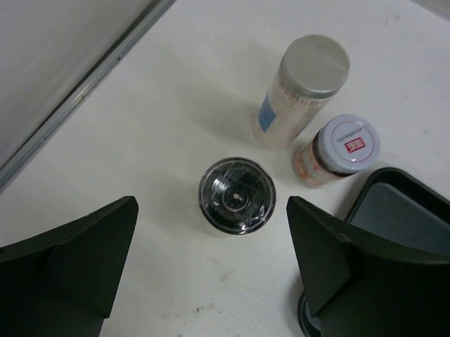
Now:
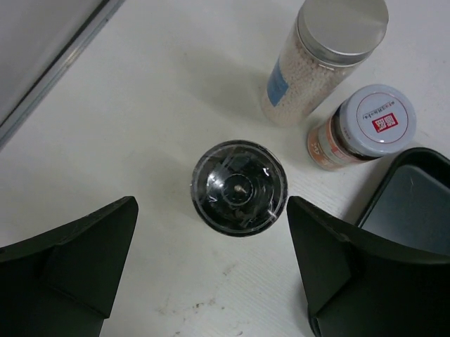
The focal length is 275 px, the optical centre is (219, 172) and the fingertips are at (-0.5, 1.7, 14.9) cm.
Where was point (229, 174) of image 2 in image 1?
[229, 184]
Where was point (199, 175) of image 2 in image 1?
[205, 184]
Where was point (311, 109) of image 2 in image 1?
[296, 135]
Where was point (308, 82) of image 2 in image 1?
[291, 112]
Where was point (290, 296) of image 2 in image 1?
[281, 300]
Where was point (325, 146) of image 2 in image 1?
[308, 165]
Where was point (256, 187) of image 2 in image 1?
[250, 195]
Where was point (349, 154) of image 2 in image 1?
[328, 172]
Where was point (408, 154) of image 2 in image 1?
[380, 173]
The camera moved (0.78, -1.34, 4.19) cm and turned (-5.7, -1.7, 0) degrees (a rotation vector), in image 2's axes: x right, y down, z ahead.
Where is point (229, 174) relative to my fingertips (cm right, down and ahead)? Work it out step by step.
In image 1: (229, 184)
Lens distortion: small
Without the rotation = (229, 184) rotated by (5.7, 1.7, 0) degrees = (237, 157)
Parallax in y = 157 - 174 = -17 px
Pixels from centre = 157 - 172 = -15 px
Depth = (focal length * move down - pixels from centre * move ahead) / parallax = (275 * (-1.34) - (-15) * 4.19) / (-17) = (-368.5 - (-62.85)) / (-17) = -305.65 / (-17) = 18.0 cm
Right of the camera = (x - centre x) * depth / focal length = (229 - 219) * 18.0 / 275 = 0.7 cm
Down from the camera = (y - centre y) * depth / focal length = (174 - 172) * 18.0 / 275 = 0.1 cm
Offset = (right, down, depth) - fingertips = (0.7, 0.1, 18.0) - (-0.5, 1.7, 14.9) = (1.2, -1.6, 3.1) cm
Between the fingers? no
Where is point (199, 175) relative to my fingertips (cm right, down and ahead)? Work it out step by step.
In image 1: (205, 184)
Lens distortion: small
Without the rotation = (205, 184) rotated by (5.7, 1.7, 0) degrees = (213, 157)
Parallax in y = 157 - 175 = -18 px
Pixels from centre = 157 - 172 = -15 px
Depth = (focal length * move down - pixels from centre * move ahead) / parallax = (275 * (-1.34) - (-15) * 4.19) / (-18) = (-368.5 - (-62.85)) / (-18) = -305.65 / (-18) = 17.0 cm
Right of the camera = (x - centre x) * depth / focal length = (199 - 219) * 17.0 / 275 = -1.2 cm
Down from the camera = (y - centre y) * depth / focal length = (175 - 172) * 17.0 / 275 = 0.2 cm
Offset = (right, down, depth) - fingertips = (-1.2, 0.2, 17.0) - (-0.5, 1.7, 14.9) = (-0.7, -1.5, 2.1) cm
Between the fingers? no
